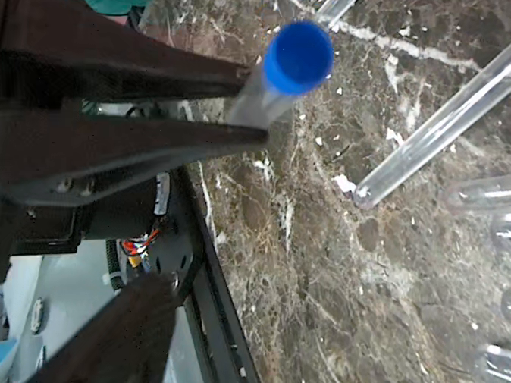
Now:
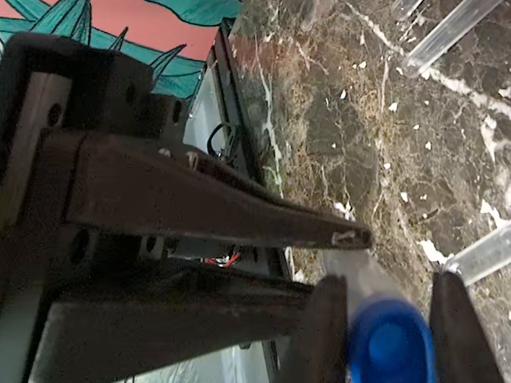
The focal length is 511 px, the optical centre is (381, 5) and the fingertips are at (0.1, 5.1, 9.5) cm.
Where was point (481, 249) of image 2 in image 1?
[385, 168]
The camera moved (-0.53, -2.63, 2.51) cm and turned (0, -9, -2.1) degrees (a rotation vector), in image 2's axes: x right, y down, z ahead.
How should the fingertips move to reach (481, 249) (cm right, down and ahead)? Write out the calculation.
Match in image 1: (385, 168)
Lens distortion: small
With the camera's turn undone = (385, 168) rotated by (0, 9, 2.1) degrees = (460, 172)
Disparity in y = 172 - 249 = -77 px
Pixels from centre = 172 - 5 = 167 px
Depth = (focal length * move down - pixels from centre * move ahead) / disparity = (511 * (-2.63) - 167 * 2.51) / (-77) = (-1343.93 - 419.17) / (-77) = -1763.1 / (-77) = 22.9 cm
Right of the camera ≈ 4.5 cm
Down from the camera ≈ 10.2 cm
Offset = (right, down, depth) - fingertips = (4.5, 10.2, 22.9) - (0.1, 5.1, 9.5) = (4.4, 5.1, 13.4) cm
Between the fingers? no
